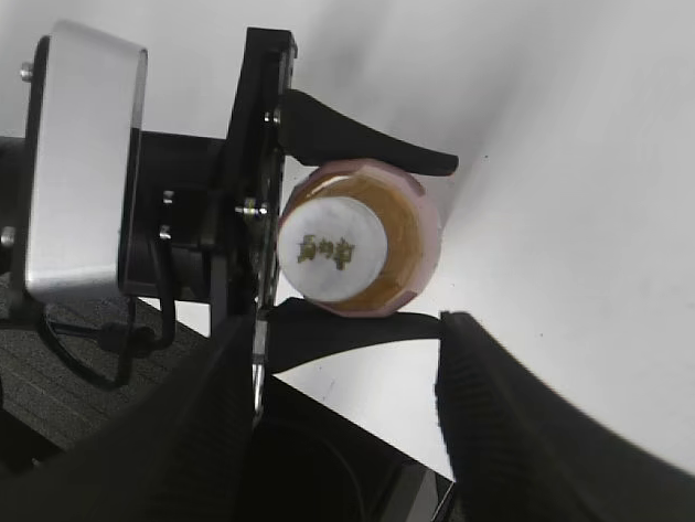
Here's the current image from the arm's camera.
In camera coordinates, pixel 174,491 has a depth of 7.1 centimeters.
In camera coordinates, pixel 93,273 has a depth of 14.3 centimeters.
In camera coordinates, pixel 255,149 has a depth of 21.3 centimeters.
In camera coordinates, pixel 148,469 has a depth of 6.7 centimeters.
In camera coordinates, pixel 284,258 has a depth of 15.4 centimeters.
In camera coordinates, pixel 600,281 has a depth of 34.3 centimeters.
